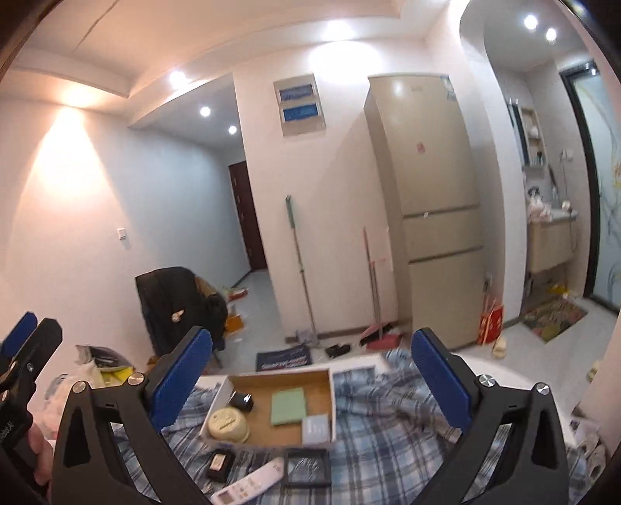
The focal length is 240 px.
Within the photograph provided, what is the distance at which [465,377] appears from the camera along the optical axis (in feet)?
0.206

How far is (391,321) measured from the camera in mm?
1802

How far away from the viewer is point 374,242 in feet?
5.536

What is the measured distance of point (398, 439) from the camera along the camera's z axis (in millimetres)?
287

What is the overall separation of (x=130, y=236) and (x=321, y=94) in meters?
2.040

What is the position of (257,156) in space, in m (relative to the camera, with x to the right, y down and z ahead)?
(-0.389, -0.771, 1.642)

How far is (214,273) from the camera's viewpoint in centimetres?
326.9

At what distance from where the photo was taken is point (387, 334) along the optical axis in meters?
1.678

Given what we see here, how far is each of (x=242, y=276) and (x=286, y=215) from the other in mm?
2829

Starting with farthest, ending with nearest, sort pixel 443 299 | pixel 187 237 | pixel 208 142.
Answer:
1. pixel 208 142
2. pixel 187 237
3. pixel 443 299

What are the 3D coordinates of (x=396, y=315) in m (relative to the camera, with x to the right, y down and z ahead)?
(0.702, 0.448, 1.794)

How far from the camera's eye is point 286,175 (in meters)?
1.656

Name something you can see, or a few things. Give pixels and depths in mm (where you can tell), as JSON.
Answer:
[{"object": "white remote", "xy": [250, 483]}, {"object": "small black cube", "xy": [242, 399], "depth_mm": 408}, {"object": "grey card box", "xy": [316, 425], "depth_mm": 336}, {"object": "plaid cloth", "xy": [389, 419], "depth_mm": 334}, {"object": "cardboard box", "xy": [272, 408], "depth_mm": 405}, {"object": "round tin", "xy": [228, 424], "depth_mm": 326}]

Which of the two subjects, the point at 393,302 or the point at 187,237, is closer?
the point at 393,302

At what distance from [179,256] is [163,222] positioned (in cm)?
46.1

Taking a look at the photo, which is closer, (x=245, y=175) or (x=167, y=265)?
(x=167, y=265)

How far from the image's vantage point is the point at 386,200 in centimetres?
150.4

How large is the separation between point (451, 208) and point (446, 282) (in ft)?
1.414
